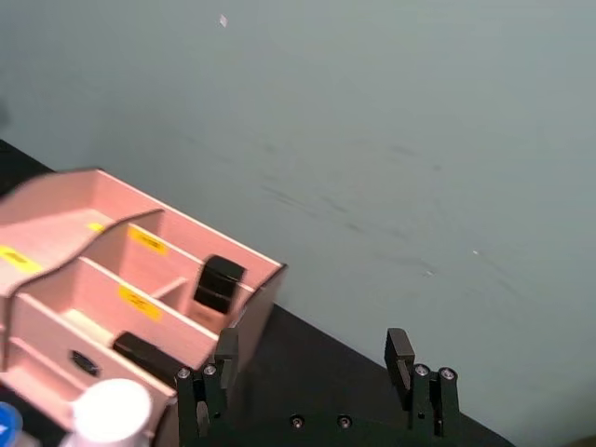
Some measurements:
distance from camera to the spot at (297, 88), in cm? A rough figure will do. Tell me briefly. -> 50 cm or so.
Out of the spot at (247, 346) and the spot at (358, 86), which is closer in? Answer in a sentence. -> The nearer one is the spot at (247, 346).
distance camera the spot at (568, 271)
[cm] A rough figure will do. Tell me briefly. -> About 42 cm from the camera.
Estimate how far from the lens the spot at (418, 264) is. [cm] A rough figure will do. Tell me briefly. -> 49 cm, roughly.
Guess how far the spot at (293, 399) is from the lens. [cm] A rough figure will do. Tell me briefly. -> 41 cm, roughly.
Would you say the spot at (393, 366) sits under 30 cm away from the camera? -> yes
